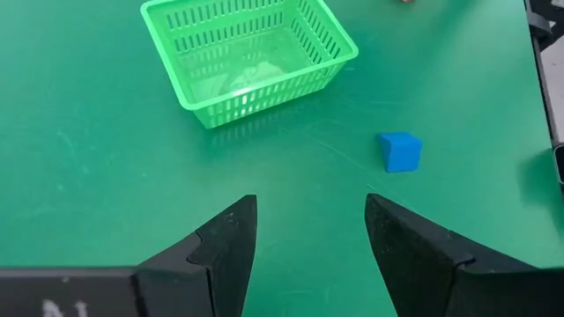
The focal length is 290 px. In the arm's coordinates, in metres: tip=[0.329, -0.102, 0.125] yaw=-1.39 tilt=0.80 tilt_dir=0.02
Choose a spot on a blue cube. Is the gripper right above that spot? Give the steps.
Blue cube: pixel (401, 150)
Spot straight below the gripper: (272, 253)
Offset right in the picture ~ 0.111 m
Offset up in the picture ~ 0.086 m
Picture right, in the arm's axes = (cos(yaw), sin(yaw)) = (cos(-1.39), sin(-1.39)) = (0.180, -0.984)
Picture up, in the arm's axes = (-sin(yaw), cos(yaw)) = (0.984, 0.180)
Move = offset right * picture right + offset up * picture up = 0.111 * (0.180, -0.984) + 0.086 * (0.984, 0.180) = (0.105, -0.094) m
Goal = tip + move = (0.329, -0.102) + (0.105, -0.094) = (0.434, -0.196) m
Distance to move = sqrt(0.105**2 + (-0.094)**2) = 0.141 m
Lined up (within 0.02 m)? 0.141 >= 0.02, so no
